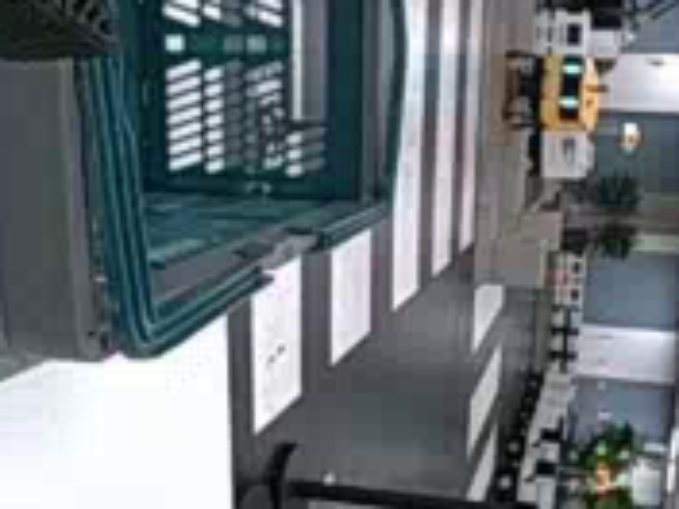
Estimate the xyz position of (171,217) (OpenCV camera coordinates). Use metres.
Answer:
(-0.085, -0.018, 0.444)

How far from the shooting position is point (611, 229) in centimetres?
1104.8

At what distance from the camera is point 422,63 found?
14.479 ft

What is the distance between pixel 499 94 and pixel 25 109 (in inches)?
269.50

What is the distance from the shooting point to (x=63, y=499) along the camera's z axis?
1.582ft

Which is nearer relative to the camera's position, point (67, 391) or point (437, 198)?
point (67, 391)

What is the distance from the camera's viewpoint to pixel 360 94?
48.8 centimetres

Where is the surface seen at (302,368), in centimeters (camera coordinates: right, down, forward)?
(-12.3, 41.3, 303.8)

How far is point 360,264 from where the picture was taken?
11.827ft

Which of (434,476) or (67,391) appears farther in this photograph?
(434,476)

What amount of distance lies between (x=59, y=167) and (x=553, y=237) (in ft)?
26.044

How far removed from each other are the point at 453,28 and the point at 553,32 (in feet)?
12.798

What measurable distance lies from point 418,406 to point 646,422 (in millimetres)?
7081

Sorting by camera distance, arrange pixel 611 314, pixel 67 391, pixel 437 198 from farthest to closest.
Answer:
pixel 611 314 → pixel 437 198 → pixel 67 391

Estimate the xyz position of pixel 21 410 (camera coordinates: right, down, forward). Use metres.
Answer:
(-0.161, 0.081, 0.443)

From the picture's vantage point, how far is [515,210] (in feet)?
26.087

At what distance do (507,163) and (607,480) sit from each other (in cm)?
491.3

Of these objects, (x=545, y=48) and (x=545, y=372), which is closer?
(x=545, y=48)

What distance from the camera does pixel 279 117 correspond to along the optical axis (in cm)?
52.1

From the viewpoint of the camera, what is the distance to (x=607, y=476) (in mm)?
10057

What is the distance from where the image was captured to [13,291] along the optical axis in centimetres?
23.3

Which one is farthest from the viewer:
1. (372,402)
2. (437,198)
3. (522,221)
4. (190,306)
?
(522,221)

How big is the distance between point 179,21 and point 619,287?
1126.9cm
